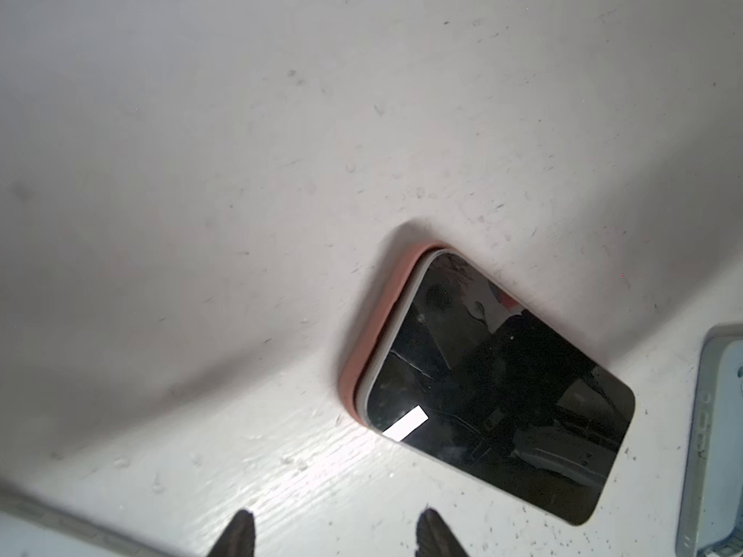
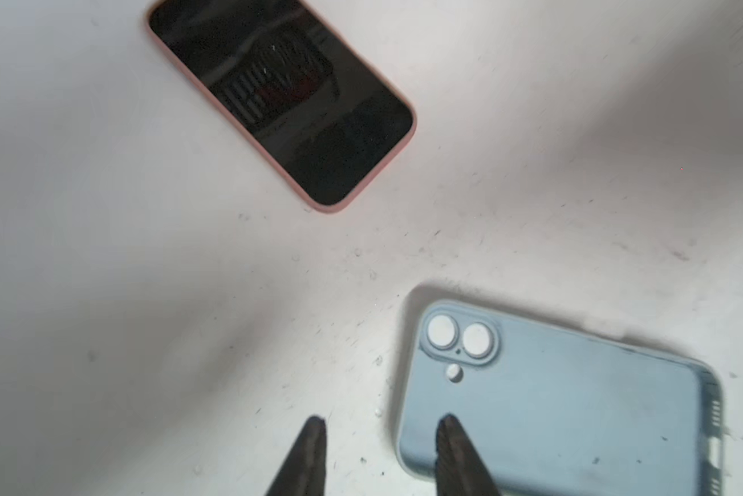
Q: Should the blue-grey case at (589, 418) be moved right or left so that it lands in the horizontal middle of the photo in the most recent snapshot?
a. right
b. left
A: b
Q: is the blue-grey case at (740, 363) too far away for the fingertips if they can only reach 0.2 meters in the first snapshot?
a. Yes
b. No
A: a
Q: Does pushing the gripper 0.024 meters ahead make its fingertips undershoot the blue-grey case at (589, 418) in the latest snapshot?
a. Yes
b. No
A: a
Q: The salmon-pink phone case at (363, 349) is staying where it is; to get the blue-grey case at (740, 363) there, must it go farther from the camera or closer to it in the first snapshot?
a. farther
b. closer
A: b
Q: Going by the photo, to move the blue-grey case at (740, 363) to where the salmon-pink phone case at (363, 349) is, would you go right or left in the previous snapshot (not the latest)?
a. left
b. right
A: a
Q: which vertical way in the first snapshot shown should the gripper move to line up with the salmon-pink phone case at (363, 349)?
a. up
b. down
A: a
